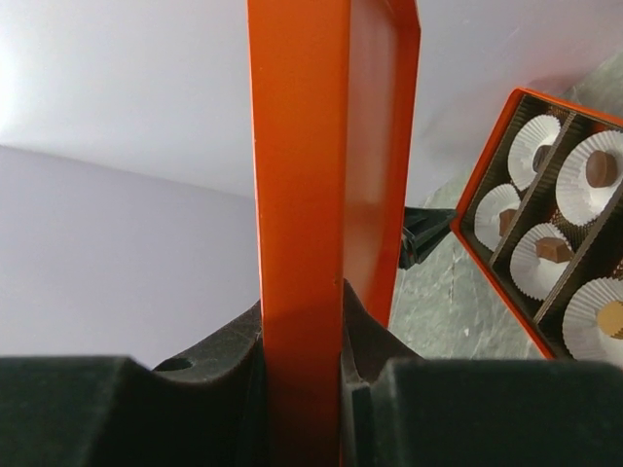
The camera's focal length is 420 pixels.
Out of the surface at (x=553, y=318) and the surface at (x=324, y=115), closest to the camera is the surface at (x=324, y=115).
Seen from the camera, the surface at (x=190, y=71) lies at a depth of 58.1 cm.
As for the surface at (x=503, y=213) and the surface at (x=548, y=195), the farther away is the surface at (x=503, y=213).
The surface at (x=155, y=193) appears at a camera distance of 93.3 cm.
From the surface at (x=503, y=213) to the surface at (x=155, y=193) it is 71.5 cm.
